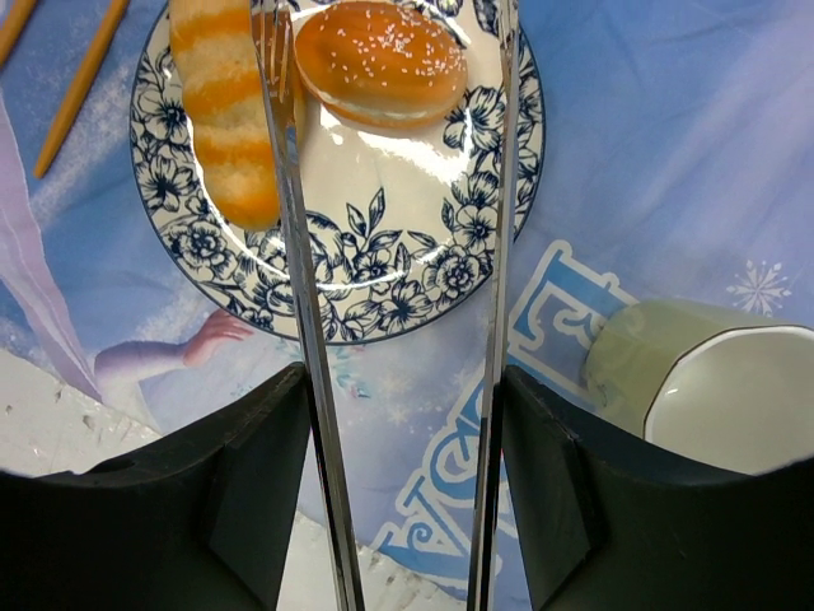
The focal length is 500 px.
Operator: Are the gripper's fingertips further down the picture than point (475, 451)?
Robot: No.
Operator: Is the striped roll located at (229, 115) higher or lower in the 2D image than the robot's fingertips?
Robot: In the 2D image, the striped roll located at (229, 115) appears higher than the robot's fingertips.
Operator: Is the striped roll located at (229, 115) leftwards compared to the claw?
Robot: Yes
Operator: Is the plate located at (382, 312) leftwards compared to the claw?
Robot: Yes
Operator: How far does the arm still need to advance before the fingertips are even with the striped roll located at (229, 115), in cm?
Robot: About 13.9 cm along the axis.
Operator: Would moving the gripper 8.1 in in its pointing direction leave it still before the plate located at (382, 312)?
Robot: No
